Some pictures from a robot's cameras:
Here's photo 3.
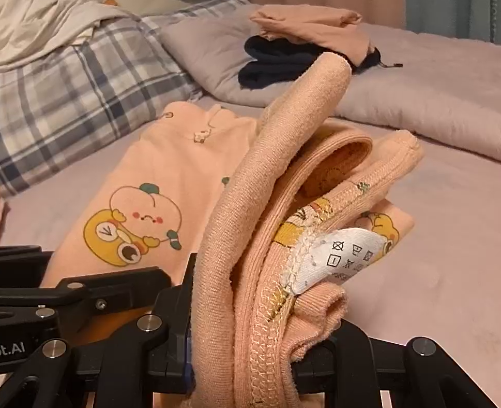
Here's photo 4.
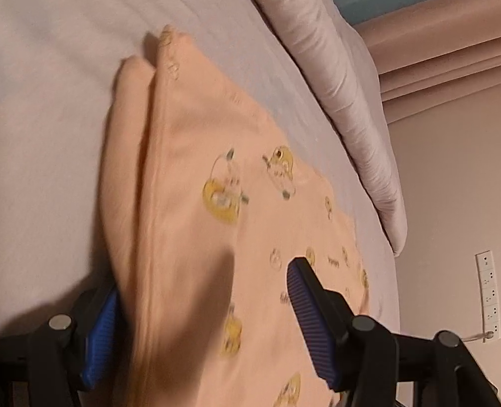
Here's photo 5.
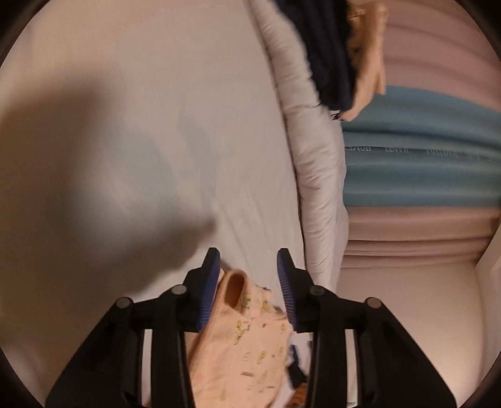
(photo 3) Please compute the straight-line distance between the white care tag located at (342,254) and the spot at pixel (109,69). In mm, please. 545 millimeters
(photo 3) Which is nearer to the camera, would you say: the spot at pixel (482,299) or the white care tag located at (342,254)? The white care tag located at (342,254)
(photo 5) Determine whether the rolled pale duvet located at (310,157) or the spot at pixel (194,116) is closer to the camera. The spot at pixel (194,116)
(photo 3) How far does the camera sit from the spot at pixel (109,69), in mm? 486 millimeters
